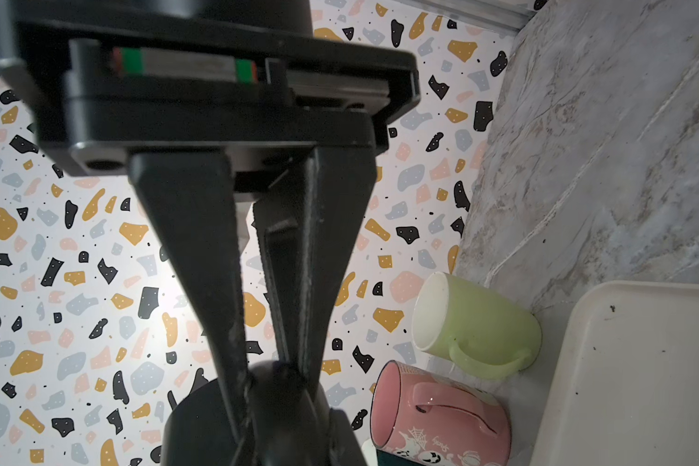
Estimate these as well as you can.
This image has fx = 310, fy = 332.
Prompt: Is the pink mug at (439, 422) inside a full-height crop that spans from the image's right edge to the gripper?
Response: yes

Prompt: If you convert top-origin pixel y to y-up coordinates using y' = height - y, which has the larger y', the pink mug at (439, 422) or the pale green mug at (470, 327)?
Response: the pale green mug

